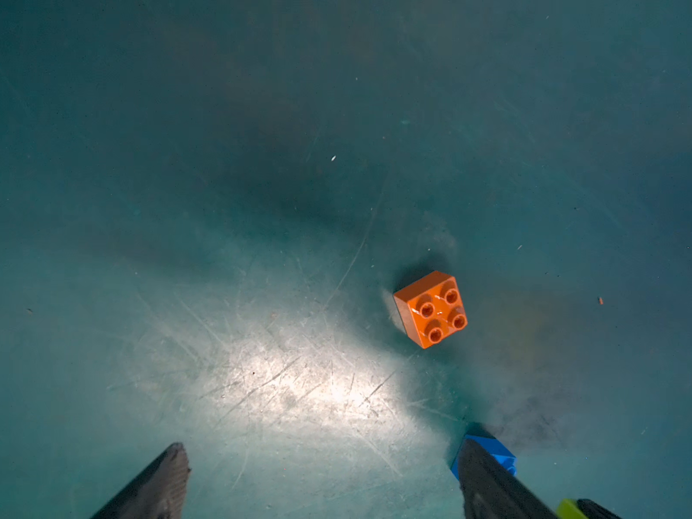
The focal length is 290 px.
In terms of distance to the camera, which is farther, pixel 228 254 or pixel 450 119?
pixel 450 119

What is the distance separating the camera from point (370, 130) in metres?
0.162

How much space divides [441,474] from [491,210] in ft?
0.609

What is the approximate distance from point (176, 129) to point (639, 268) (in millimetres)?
321

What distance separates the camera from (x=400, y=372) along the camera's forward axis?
0.195 metres

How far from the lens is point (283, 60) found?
0.145 meters

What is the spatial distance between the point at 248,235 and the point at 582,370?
0.269m

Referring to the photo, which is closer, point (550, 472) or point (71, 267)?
point (71, 267)

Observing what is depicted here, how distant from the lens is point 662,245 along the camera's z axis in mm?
236

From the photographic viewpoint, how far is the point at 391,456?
0.674ft

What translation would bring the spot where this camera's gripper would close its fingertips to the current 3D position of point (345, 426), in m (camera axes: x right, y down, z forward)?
(0.007, 0.050, 0.099)

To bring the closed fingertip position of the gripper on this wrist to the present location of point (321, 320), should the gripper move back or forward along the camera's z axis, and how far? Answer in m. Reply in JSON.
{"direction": "forward", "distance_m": 0.081}

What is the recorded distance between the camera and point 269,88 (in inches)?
5.70

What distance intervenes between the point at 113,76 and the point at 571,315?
31.0cm

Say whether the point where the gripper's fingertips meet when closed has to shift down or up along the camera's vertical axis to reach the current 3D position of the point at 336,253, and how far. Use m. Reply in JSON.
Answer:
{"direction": "up", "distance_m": 0.058}

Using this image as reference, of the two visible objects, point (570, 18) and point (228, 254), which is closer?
point (228, 254)

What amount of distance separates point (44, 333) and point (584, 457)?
1.316 ft

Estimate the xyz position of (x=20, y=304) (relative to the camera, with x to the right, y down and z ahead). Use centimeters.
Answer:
(-16.1, 2.1, 12.9)

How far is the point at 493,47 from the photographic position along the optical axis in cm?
17.3

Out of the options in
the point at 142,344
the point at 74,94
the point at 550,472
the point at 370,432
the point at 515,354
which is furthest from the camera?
the point at 550,472

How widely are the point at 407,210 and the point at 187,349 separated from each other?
14.7 cm

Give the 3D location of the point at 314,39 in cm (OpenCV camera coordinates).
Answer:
(-1.7, -10.1, 14.7)

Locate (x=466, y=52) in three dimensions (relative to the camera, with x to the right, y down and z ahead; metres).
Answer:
(0.064, -0.105, 0.169)

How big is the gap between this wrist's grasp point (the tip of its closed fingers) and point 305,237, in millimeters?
97

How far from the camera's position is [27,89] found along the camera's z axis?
11.8 cm

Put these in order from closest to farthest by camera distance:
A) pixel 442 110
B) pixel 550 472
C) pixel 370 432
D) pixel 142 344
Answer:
pixel 142 344 → pixel 442 110 → pixel 370 432 → pixel 550 472

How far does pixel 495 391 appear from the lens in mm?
220
